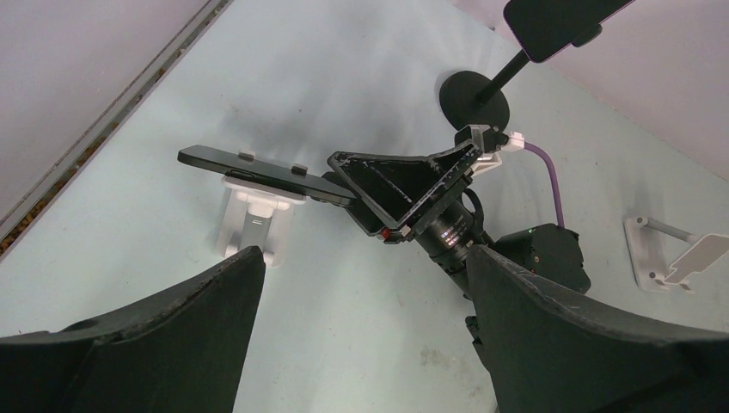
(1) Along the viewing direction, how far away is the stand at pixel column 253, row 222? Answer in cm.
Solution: 31.3
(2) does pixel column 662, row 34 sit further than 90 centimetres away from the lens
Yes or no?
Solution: no
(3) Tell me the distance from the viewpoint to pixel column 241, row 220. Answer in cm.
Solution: 37.4
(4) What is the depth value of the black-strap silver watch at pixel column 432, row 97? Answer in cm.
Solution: not found
